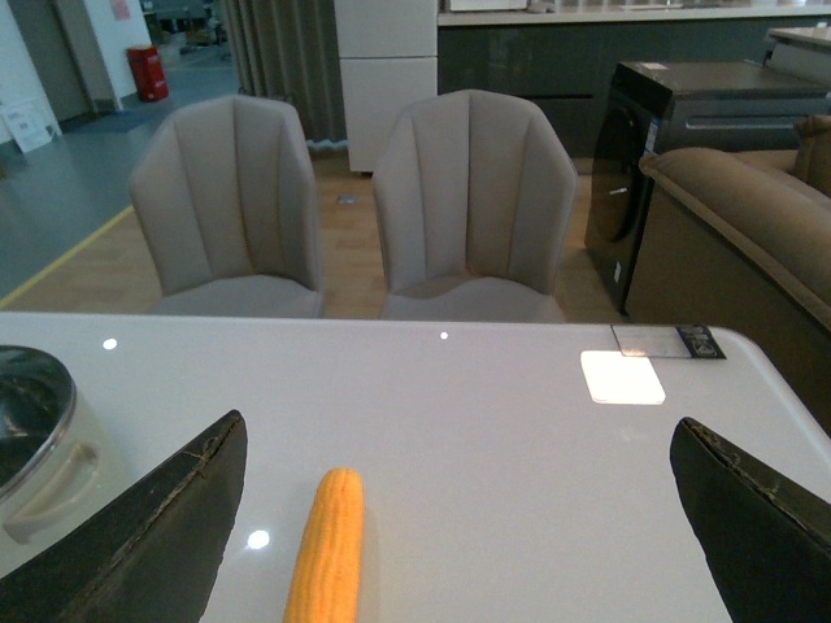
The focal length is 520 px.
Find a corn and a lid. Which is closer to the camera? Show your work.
Corn: pixel (327, 567), depth ≈ 37.2 cm
Lid: pixel (35, 383), depth ≈ 45.6 cm
Comparison: 37.2 < 45.6
Answer: corn
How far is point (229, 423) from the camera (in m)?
0.093
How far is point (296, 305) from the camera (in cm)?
127.8
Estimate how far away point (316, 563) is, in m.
0.376
